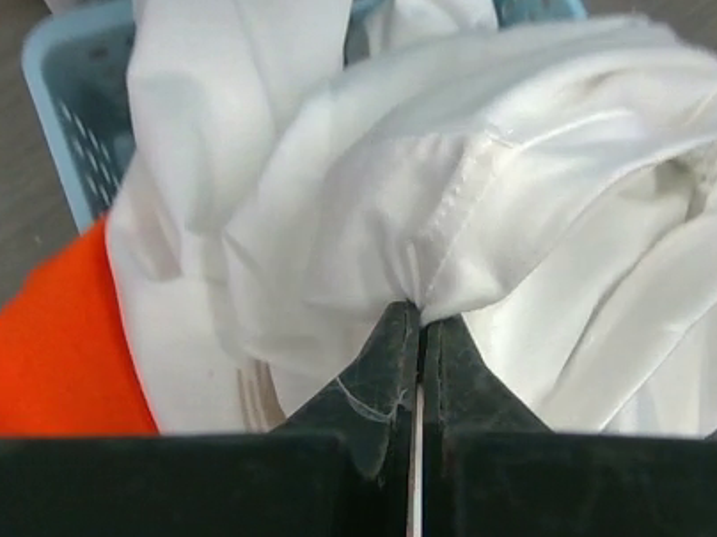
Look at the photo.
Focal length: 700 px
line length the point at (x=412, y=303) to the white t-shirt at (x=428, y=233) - 17 millimeters
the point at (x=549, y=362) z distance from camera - 164 millimeters
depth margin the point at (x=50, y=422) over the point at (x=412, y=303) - 60 millimeters
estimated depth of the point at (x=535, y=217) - 127 millimeters
